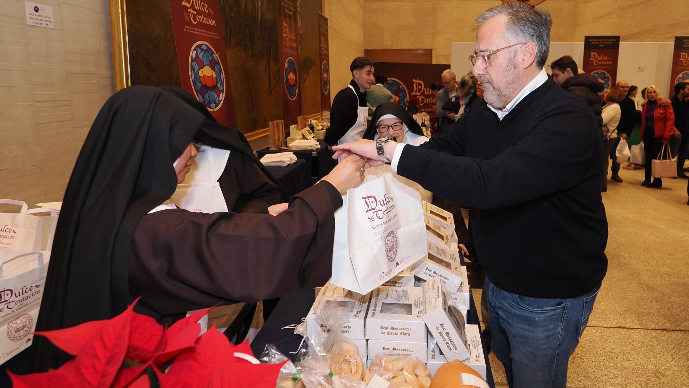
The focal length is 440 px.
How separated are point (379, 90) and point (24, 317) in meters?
5.93

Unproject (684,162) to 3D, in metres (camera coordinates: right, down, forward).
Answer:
(7.41, -0.68, 9.67)

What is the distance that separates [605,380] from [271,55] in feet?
18.2

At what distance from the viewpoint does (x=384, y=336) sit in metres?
1.44

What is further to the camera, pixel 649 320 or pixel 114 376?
pixel 649 320

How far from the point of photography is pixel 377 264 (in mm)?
1402

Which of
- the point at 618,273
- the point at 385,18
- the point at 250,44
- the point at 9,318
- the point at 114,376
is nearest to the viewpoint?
the point at 114,376

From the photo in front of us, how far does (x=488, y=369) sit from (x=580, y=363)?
1.94 meters

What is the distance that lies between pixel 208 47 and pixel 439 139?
3.15m

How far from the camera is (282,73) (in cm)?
703

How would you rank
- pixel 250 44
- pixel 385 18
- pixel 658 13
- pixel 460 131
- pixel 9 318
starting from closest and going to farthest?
pixel 9 318 < pixel 460 131 < pixel 250 44 < pixel 658 13 < pixel 385 18

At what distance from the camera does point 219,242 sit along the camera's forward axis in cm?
111

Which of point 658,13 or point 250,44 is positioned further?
point 658,13

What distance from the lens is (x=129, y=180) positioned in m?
1.12

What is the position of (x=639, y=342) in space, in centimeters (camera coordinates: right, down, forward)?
(216, 108, 325)

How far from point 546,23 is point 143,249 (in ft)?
4.83

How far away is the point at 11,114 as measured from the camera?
2.30 metres

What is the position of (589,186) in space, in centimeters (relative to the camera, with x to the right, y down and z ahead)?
(86, -3, 155)

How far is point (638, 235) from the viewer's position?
18.2 feet

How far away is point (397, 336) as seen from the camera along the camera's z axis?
1.43 m

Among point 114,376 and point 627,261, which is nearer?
point 114,376

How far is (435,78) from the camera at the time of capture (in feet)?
43.2

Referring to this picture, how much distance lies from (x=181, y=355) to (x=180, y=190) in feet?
4.51
